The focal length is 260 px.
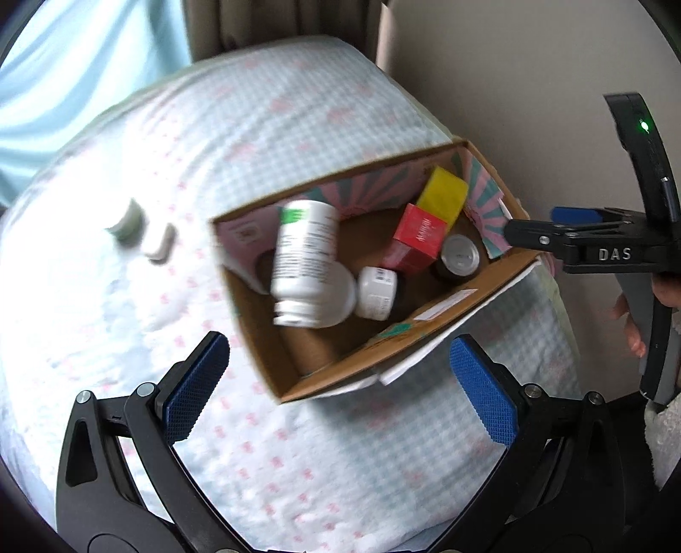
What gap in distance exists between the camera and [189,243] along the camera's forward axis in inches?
12.19

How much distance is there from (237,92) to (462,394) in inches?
24.61

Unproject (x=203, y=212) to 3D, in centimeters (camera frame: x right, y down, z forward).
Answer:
(-19.1, -6.6, 32.4)

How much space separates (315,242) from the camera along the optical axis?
211 millimetres

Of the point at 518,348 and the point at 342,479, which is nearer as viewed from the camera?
the point at 342,479

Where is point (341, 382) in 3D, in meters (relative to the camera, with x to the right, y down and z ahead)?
(0.000, 0.095, 0.188)

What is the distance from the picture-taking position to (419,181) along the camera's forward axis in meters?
0.310

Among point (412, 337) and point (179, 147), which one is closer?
point (412, 337)

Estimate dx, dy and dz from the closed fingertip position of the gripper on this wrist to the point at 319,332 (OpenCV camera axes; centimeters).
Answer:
(-2.4, 4.5, 15.3)

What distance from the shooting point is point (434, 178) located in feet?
0.839

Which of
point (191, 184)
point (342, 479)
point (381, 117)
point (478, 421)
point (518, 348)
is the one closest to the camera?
point (342, 479)

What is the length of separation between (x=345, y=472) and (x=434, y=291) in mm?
246

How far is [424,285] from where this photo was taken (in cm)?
31.1

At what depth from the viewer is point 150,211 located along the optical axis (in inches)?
12.56

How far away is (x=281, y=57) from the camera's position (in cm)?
45.8

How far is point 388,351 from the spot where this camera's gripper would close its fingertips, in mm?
82

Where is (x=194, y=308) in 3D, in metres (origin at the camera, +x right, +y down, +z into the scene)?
(-0.182, 0.059, 0.285)

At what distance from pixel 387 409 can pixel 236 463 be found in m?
0.193

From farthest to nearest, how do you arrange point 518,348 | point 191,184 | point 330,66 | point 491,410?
point 330,66 > point 191,184 > point 518,348 > point 491,410

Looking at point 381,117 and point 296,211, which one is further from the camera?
point 381,117

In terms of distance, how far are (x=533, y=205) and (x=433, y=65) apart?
443 mm

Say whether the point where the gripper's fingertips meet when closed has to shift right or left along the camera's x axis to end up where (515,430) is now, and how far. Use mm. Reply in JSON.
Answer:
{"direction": "right", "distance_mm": 51}

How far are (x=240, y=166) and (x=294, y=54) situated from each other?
1.193ft

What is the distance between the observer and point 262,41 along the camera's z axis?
0.525 metres

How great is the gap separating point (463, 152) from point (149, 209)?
45.6 centimetres

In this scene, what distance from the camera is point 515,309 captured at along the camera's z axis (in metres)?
0.306

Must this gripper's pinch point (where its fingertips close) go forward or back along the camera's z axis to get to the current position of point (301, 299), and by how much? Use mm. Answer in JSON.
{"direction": "forward", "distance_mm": 73}
